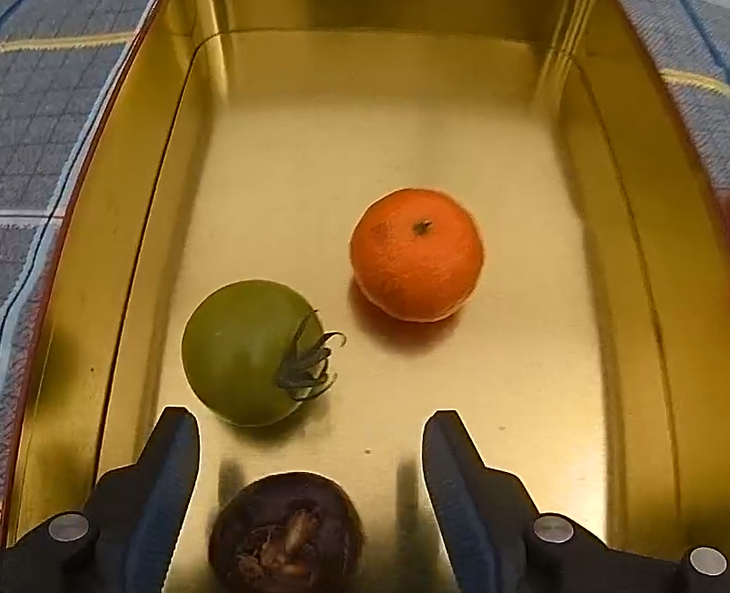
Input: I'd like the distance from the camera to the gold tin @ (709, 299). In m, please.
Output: 0.137 m
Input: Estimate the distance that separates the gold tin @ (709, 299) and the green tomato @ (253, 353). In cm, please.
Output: 12.8 cm
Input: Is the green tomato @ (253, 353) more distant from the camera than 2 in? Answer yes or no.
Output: yes
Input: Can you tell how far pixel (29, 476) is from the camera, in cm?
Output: 10.0 cm
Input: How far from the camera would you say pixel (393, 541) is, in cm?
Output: 14.0 cm
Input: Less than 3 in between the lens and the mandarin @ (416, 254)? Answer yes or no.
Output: no
